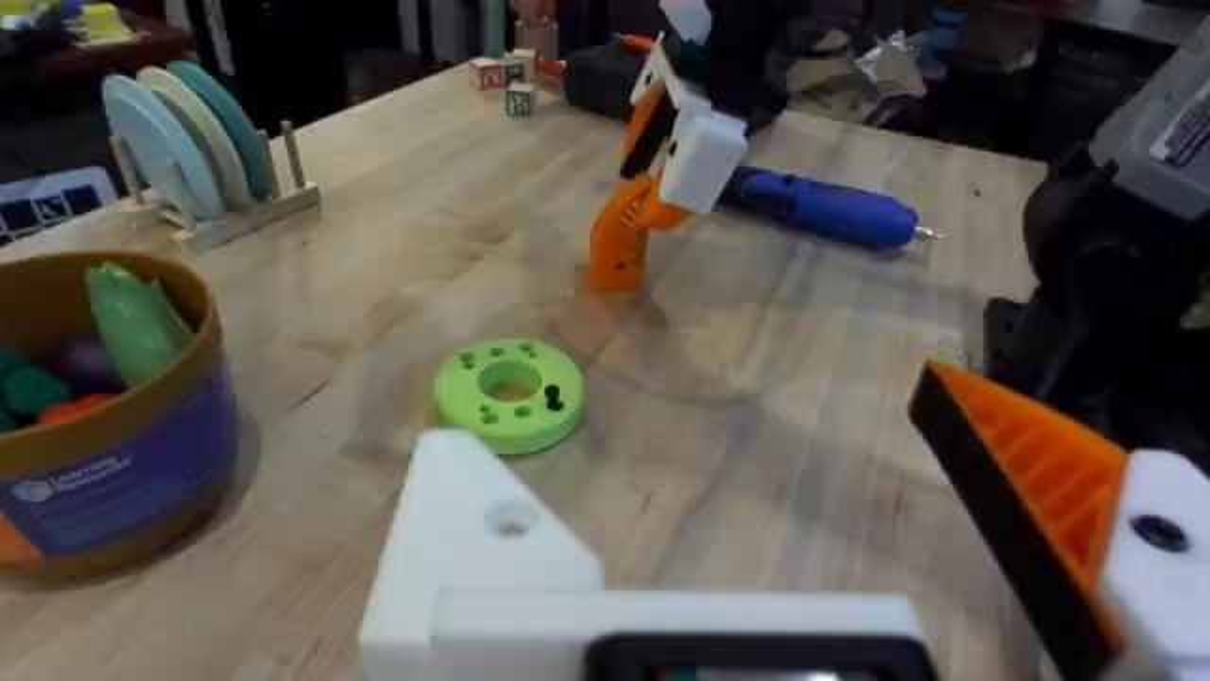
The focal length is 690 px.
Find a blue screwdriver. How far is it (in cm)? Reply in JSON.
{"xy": [823, 205], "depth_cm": 61.6}
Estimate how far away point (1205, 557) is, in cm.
10.3
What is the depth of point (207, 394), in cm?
30.4
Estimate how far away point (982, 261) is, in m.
0.623
